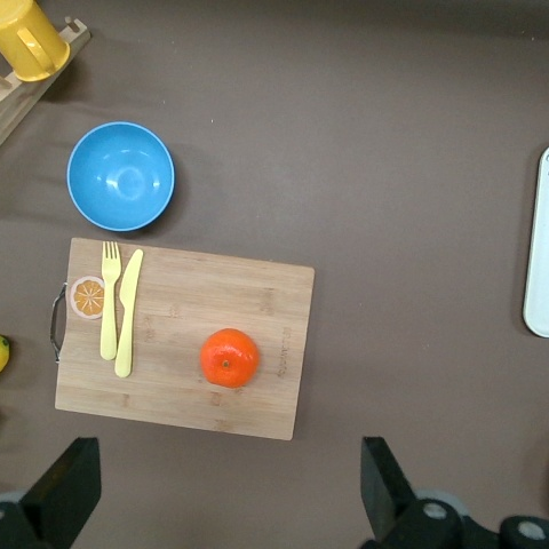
1. Suppose the blue bowl at [120, 162] gets the label 'larger item' and the orange at [229, 353] gets 'smaller item'. Is that labeling mistaken?
no
2. If you could just squeeze the orange at [229, 353] through an opening, would the blue bowl at [120, 162] make it through that same opening?
no
